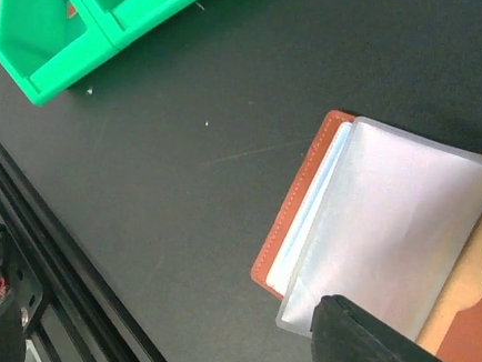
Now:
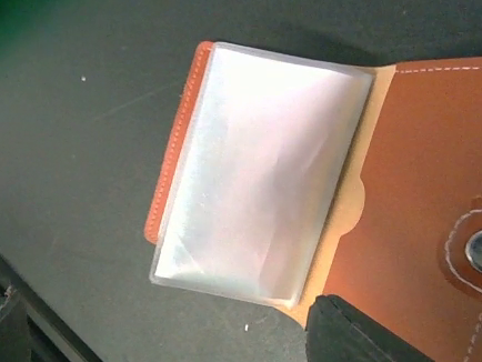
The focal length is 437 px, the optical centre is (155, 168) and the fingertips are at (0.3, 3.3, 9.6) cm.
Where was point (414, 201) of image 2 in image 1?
out of view
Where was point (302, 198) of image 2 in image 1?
[422, 271]
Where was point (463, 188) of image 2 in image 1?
out of view
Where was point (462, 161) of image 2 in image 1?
out of view
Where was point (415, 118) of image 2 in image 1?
out of view
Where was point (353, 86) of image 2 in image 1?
out of view
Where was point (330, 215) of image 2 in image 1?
[445, 290]
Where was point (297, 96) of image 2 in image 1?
[428, 175]
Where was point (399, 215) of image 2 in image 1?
out of view
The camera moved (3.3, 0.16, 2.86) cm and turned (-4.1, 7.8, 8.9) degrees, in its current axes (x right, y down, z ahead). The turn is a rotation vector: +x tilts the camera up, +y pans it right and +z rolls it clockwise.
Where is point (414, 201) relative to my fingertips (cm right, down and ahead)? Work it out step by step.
Match in image 1: out of view, so can't triangulate
Depth ≈ 12.8 cm
Right of the camera = (x − centre x) × depth ÷ focal length = (414 − 155) × 12.8 ÷ 437 = 7.6 cm
Down from the camera = (y − centre y) × depth ÷ focal length = (201 − 168) × 12.8 ÷ 437 = 1.0 cm
From the fingertips = (right, down, depth) − fingertips = (7.6, 1.0, 12.8) − (0.3, 3.3, 9.6) = (7.3, -2.3, 3.2) cm
Would closing now pinch that exact spot? no
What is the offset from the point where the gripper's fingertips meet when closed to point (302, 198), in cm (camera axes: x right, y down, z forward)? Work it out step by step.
Match in image 1: (422, 271)
Lens distortion: small
With the camera's turn undone = (422, 271) rotated by (4.1, -7.8, -8.9) degrees = (353, 198)
Parallax in x = 353 − 302 = 51 px
Pixels from centre = 353 − 155 = 198 px
Depth = (focal length × move right − pixels from centre × move ahead) ÷ parallax = (437 × 3.3 − 198 × 2.86) ÷ 51 = (1442.1 − 566.28) ÷ 51 = 875.82 ÷ 51 = 17.2 cm
Right of the camera = (x − centre x) × depth ÷ focal length = (302 − 155) × 17.2 ÷ 437 = 5.8 cm
Down from the camera = (y − centre y) × depth ÷ focal length = (198 − 168) × 17.2 ÷ 437 = 1.2 cm
From the fingertips = (right, down, depth) − fingertips = (5.8, 1.2, 17.2) − (0.3, 3.3, 9.6) = (5.5, -2.1, 7.6) cm
Would closing now pinch that exact spot? no
